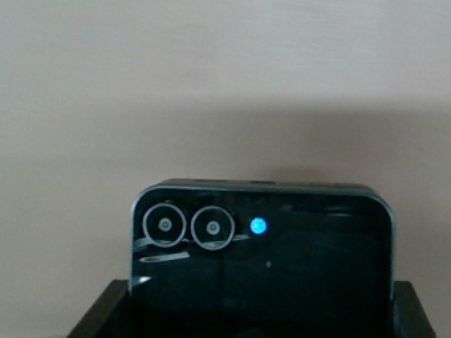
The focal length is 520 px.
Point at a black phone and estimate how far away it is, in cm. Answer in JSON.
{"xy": [260, 280], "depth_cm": 13.6}
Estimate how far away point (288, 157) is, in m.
0.237
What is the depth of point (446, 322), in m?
0.238
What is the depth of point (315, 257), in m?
0.136
